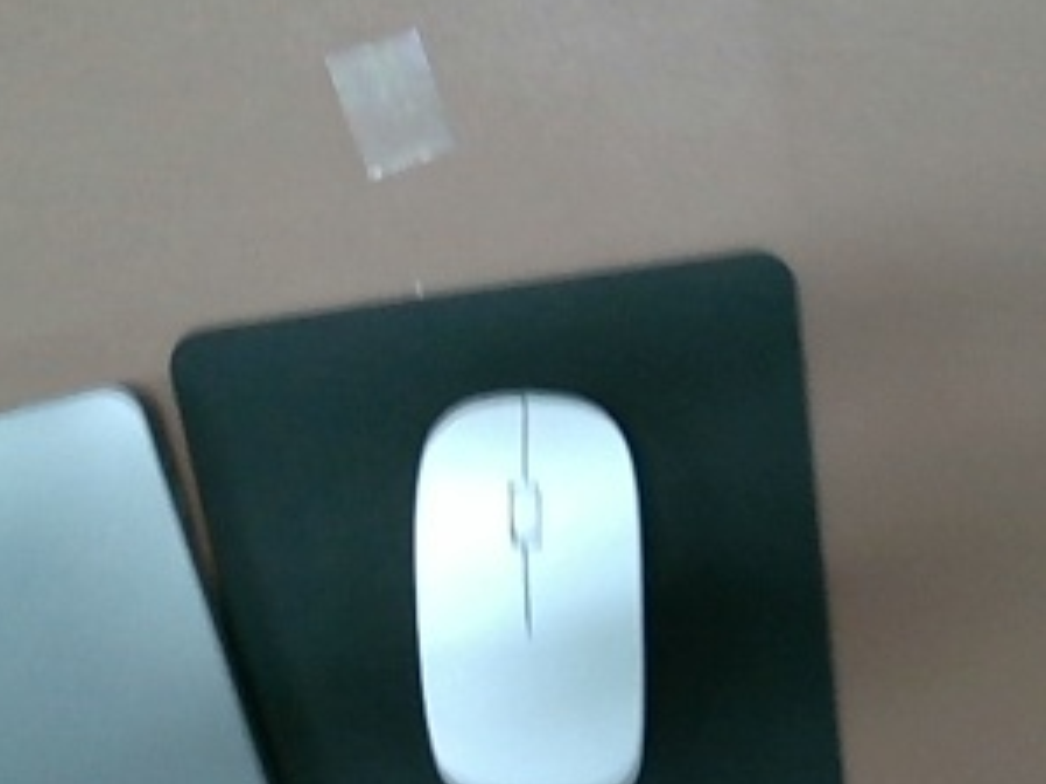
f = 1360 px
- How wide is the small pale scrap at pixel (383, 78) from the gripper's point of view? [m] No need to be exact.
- around 0.02 m
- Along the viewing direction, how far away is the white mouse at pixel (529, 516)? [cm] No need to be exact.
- around 34 cm
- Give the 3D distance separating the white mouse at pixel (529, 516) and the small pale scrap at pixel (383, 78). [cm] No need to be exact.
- around 11 cm
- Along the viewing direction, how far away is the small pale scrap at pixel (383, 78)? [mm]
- around 330 mm
